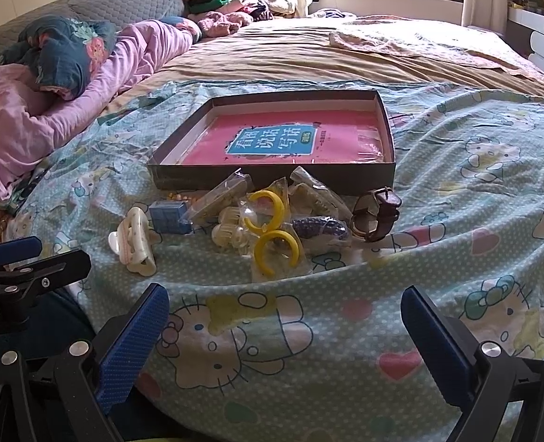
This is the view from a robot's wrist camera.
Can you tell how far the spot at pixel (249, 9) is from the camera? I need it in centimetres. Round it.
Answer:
172
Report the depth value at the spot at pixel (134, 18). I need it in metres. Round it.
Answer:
1.37
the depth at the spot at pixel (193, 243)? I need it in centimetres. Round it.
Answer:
28
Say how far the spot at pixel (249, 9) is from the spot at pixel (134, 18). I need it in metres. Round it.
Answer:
0.86
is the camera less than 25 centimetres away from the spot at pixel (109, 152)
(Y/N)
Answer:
N
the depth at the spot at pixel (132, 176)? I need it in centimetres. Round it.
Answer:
40
